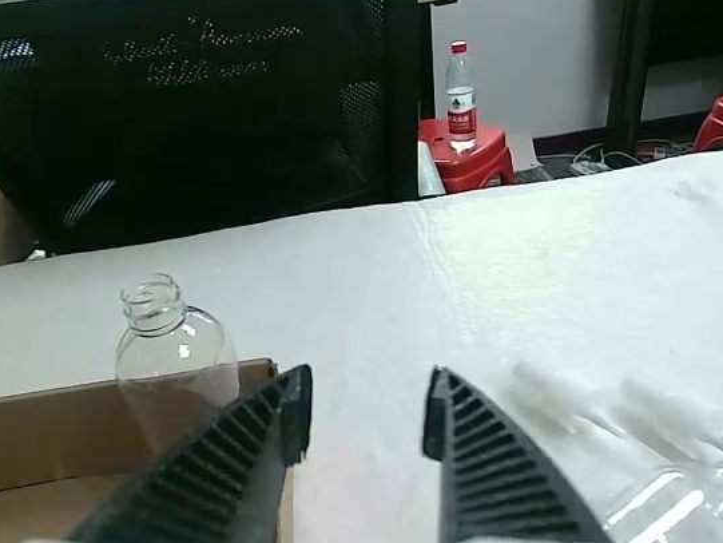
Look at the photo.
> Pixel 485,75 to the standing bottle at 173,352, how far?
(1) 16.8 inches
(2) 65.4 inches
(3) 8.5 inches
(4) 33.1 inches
(2) 65.4 inches
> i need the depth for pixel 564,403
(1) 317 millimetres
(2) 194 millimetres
(1) 317 millimetres
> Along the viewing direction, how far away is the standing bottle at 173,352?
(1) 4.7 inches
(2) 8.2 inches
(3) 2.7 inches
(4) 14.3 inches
(2) 8.2 inches
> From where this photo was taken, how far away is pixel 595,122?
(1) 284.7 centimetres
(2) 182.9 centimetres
(2) 182.9 centimetres
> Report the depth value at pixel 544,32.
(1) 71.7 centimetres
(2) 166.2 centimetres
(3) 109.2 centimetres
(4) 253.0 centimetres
(2) 166.2 centimetres
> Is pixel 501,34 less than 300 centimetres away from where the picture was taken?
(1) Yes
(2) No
(1) Yes
